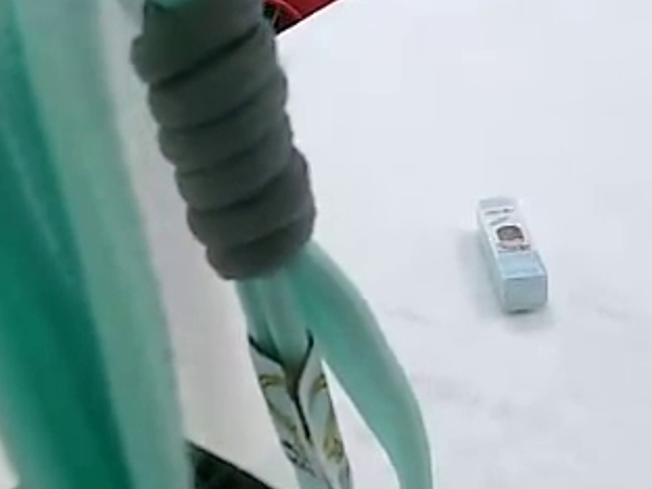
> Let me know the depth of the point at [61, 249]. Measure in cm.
About 8.5 centimeters.
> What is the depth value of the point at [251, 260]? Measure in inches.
About 4.6 inches.
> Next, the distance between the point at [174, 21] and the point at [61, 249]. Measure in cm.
About 3.1 centimeters.
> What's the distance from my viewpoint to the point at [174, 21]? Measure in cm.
About 10.2 centimeters.
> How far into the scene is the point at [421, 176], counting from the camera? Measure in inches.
About 15.6 inches.
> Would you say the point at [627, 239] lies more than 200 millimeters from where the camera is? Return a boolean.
True
